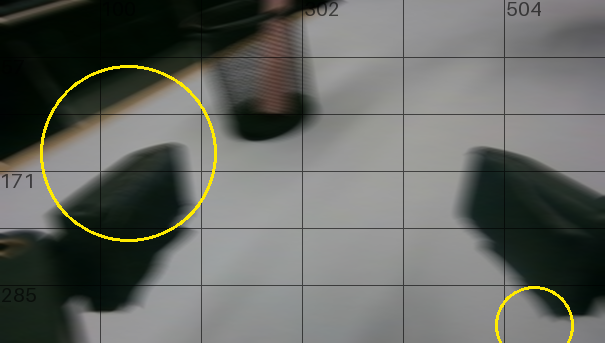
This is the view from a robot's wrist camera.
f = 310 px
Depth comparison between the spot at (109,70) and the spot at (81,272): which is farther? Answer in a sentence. As for the spot at (109,70) and the spot at (81,272), the farther away is the spot at (109,70).
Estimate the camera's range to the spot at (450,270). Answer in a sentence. Measured from the camera, the spot at (450,270) is 0.153 m away.
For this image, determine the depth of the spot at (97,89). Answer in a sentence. From the lens, the spot at (97,89) is about 1.482 m away.
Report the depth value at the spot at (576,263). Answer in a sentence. In this image, the depth of the spot at (576,263) is roughly 0.060 m.
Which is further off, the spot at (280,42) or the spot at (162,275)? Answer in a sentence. As for the spot at (280,42) and the spot at (162,275), the farther away is the spot at (280,42).
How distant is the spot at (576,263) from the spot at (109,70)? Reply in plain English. Straight-line distance, the spot at (109,70) to the spot at (576,263): 1.920 m.
